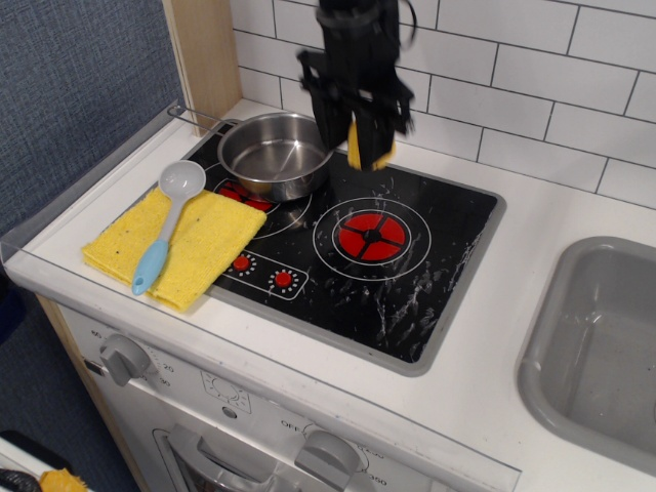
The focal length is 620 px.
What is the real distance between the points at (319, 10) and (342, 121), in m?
0.094
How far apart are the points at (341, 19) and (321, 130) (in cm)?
9.9
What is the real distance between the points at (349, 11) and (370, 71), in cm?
4.5
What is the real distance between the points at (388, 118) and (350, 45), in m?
0.054
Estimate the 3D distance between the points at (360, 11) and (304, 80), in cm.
9.1
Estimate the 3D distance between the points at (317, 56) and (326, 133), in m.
0.055
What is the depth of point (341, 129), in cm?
47.0
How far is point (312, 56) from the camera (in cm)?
44.4
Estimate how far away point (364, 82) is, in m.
0.412
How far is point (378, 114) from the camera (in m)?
0.410
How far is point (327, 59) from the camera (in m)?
0.414
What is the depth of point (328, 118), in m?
0.453
